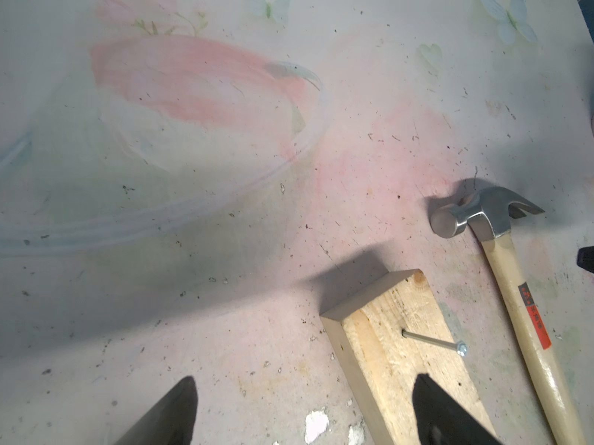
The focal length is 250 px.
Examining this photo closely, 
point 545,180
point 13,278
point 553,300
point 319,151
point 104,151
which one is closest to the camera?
point 13,278

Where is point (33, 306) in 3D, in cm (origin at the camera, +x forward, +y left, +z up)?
(15.1, 15.8, -4.7)

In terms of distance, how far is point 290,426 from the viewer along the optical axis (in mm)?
173

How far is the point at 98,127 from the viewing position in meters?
0.184

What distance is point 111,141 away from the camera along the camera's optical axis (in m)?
0.184

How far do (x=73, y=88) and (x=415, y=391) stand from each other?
265 millimetres

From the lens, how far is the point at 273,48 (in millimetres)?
240

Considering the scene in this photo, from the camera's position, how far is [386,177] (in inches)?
9.65

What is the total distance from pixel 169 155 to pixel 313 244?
0.420ft

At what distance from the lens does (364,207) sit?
230 millimetres

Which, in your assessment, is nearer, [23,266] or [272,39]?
[23,266]

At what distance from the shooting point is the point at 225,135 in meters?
0.209

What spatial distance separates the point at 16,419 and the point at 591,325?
1.769ft

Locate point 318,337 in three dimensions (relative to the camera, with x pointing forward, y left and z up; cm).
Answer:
(19.3, -1.7, -8.6)

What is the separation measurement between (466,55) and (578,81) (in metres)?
0.243

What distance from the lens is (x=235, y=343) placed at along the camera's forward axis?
0.176 metres

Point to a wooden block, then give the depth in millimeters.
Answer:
[392,346], 166 millimeters

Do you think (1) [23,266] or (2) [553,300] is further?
(2) [553,300]

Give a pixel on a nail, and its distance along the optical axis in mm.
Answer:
(431, 342), 170 mm
